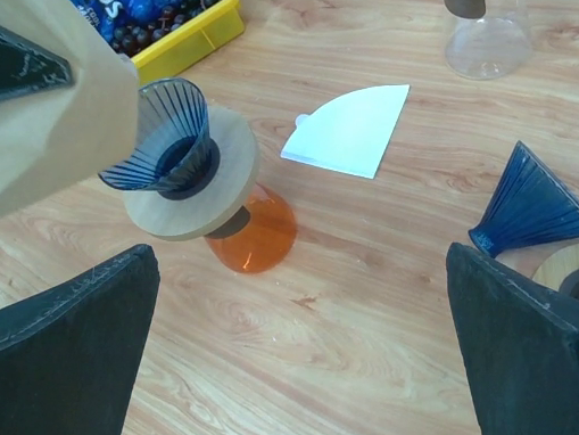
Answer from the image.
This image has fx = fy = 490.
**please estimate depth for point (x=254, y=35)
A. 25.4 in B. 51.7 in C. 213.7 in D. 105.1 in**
A

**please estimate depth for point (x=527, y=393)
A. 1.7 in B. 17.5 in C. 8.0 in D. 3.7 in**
D

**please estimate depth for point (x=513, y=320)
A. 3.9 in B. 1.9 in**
A

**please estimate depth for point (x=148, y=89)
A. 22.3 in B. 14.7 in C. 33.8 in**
B

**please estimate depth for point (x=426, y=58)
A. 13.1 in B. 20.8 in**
B

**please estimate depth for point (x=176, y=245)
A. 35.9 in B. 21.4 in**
B

